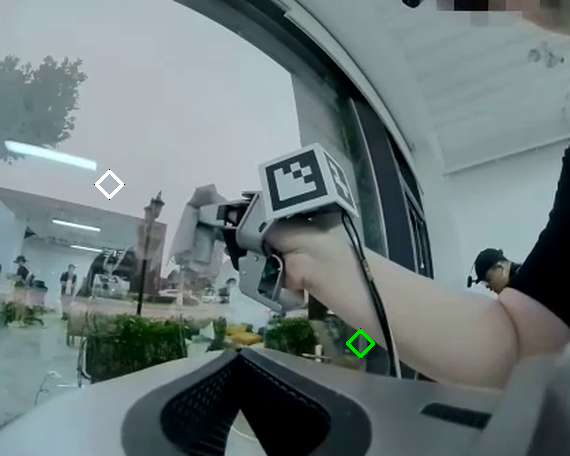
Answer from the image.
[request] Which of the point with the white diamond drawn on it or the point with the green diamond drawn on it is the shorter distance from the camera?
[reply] point with the white diamond drawn on it
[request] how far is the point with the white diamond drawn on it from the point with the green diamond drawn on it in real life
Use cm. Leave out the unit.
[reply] 116.0
